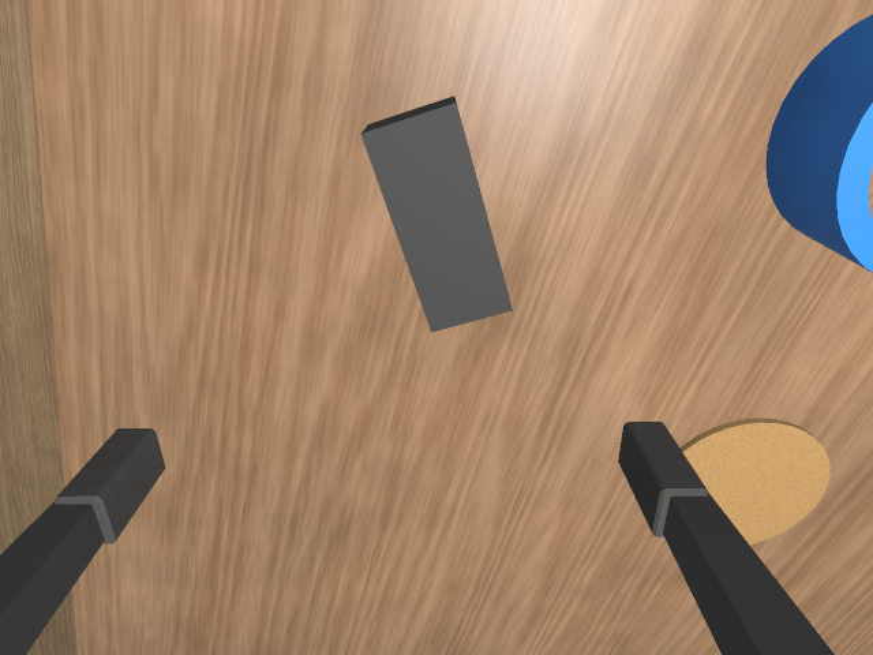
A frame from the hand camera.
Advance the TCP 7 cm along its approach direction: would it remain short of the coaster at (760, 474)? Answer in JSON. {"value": true}
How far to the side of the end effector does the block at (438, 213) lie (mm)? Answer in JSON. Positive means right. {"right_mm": 11}
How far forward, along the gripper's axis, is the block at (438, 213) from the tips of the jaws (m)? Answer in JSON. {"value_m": 0.127}
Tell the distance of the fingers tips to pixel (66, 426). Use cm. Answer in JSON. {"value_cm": 27.5}
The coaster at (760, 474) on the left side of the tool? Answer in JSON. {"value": false}
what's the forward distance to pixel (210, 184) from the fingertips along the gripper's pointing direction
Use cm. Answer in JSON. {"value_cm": 15.3}
